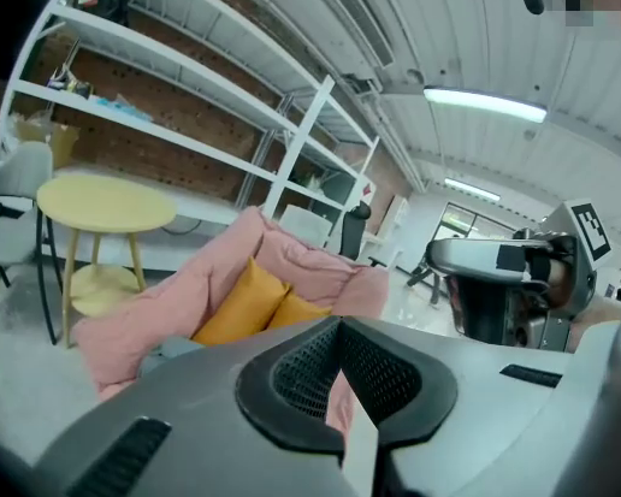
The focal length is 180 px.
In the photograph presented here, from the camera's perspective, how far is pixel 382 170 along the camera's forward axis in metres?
3.454

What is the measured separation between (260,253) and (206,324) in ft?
1.035

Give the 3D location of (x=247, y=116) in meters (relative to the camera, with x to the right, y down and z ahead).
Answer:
(-0.610, -1.184, 1.381)

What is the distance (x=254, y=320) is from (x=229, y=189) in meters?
1.661

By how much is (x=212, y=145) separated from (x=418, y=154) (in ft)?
12.535

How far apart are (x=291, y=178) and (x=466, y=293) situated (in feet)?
5.781

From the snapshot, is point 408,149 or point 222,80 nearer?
point 222,80

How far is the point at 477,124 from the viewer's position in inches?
59.13

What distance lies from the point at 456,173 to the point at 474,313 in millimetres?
4398

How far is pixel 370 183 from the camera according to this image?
2.255 m

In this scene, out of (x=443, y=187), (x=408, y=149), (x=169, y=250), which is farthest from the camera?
(x=443, y=187)

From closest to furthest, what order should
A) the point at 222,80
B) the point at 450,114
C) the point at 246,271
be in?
the point at 246,271
the point at 222,80
the point at 450,114

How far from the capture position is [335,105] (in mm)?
1331

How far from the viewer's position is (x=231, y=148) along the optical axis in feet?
5.241

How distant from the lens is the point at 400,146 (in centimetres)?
268.5

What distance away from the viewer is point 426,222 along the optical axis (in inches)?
183.84

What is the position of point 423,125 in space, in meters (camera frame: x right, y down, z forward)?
(1.858, -2.049, 2.279)

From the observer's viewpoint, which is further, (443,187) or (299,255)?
(443,187)

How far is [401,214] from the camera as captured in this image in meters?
4.443

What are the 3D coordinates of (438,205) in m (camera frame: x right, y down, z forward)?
(3.741, -1.217, 4.436)

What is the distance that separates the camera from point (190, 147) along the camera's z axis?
920 millimetres

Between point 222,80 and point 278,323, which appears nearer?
point 278,323

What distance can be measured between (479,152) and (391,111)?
5.484 feet
